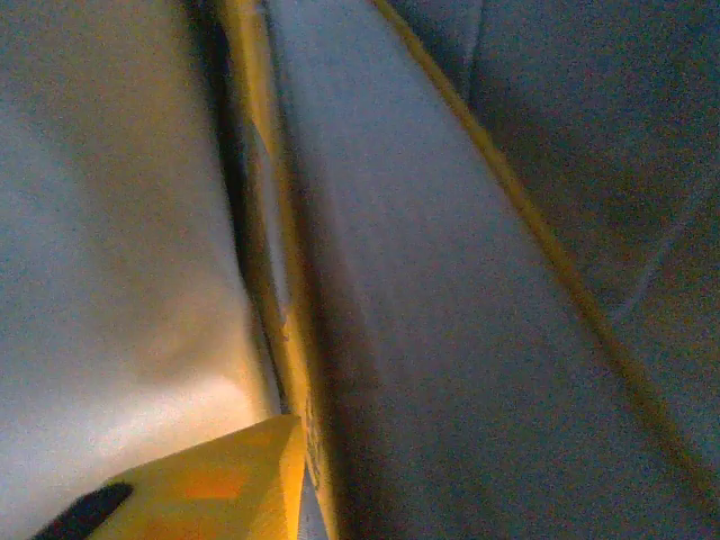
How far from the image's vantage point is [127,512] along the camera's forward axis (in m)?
0.06

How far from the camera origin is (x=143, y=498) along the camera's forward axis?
0.06 metres

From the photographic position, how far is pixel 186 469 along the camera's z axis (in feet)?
0.23

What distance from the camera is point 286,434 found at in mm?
83

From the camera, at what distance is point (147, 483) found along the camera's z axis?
0.06 meters

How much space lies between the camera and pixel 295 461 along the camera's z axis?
0.289 feet

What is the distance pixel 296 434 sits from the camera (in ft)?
0.29

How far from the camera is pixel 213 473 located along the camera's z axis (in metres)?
0.07
